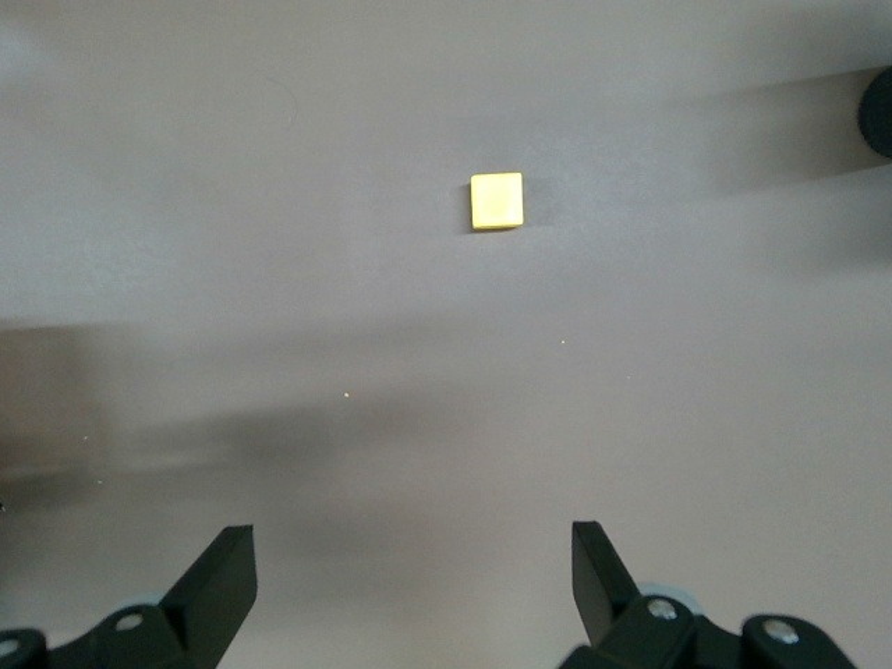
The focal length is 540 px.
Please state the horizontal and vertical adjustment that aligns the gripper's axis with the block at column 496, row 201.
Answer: Right: 5.9 centimeters, then up: 14.7 centimeters.
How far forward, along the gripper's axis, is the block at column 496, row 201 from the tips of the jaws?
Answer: 37.0 centimeters.
